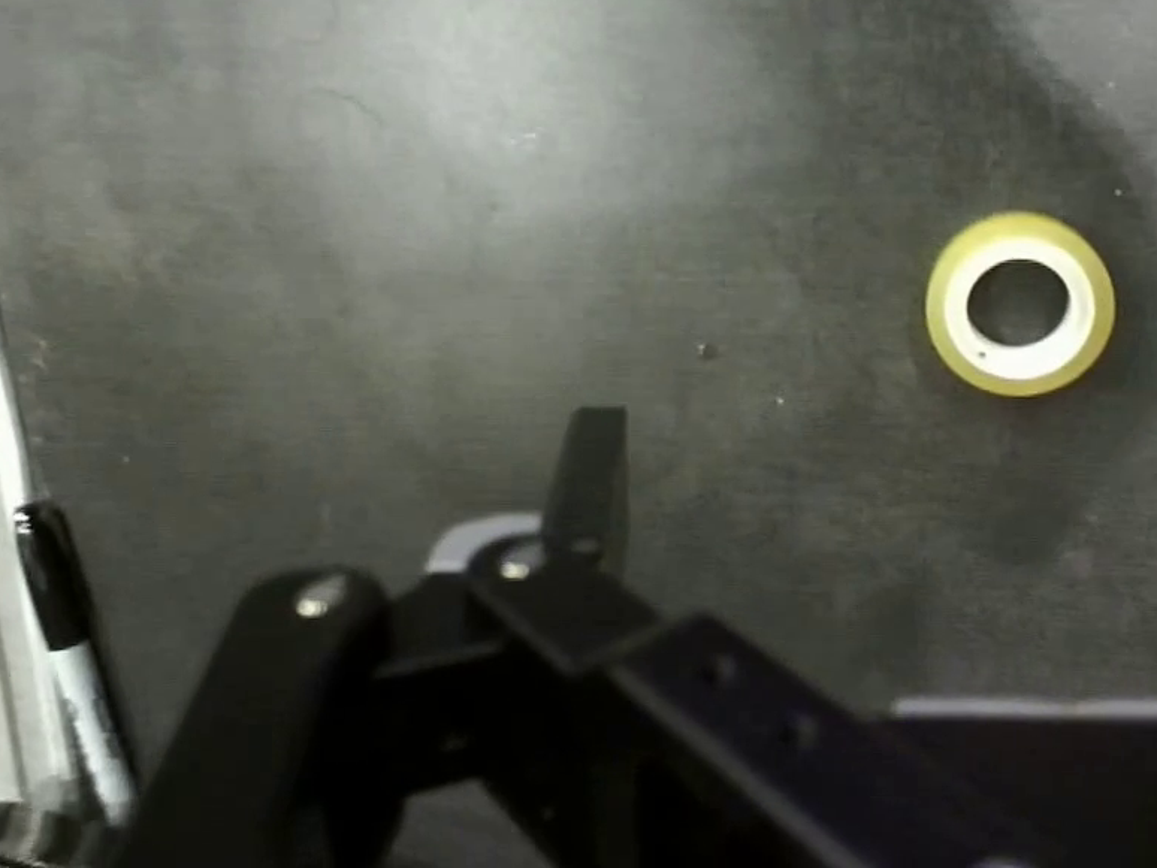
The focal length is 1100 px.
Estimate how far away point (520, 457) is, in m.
0.327
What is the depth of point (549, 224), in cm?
31.0
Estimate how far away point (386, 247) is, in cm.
32.2
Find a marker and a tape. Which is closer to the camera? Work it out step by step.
Marker: pixel (76, 659), depth: about 36.2 cm
Tape: pixel (1020, 368), depth: about 28.2 cm
Compare the depths: 28.2 < 36.2
Closer to the camera: tape
